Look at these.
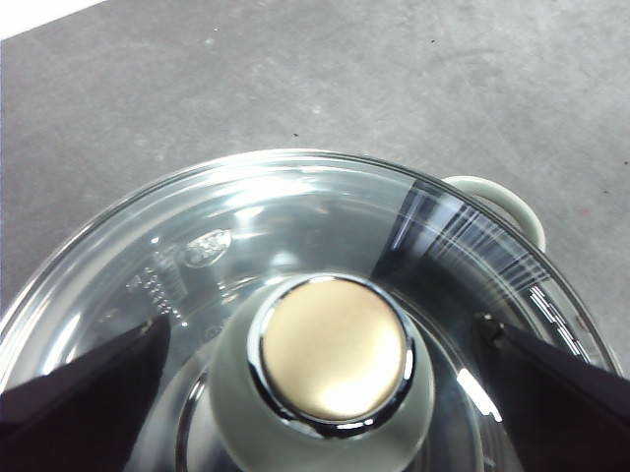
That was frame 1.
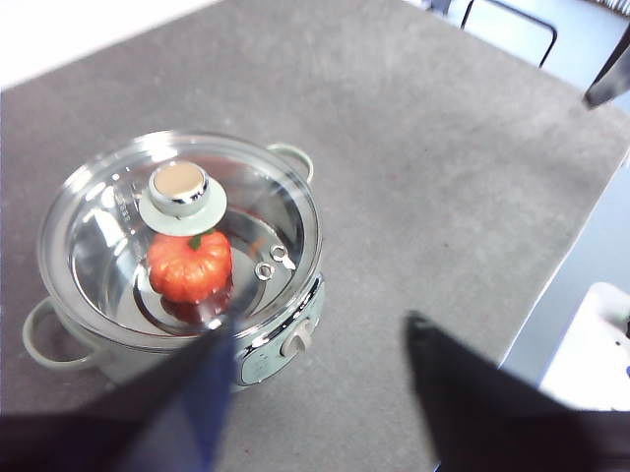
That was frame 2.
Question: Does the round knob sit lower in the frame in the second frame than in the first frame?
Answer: no

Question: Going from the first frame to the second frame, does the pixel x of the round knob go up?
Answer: no

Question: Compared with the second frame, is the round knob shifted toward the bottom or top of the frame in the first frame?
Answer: bottom

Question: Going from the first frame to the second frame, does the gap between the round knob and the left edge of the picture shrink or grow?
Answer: shrink

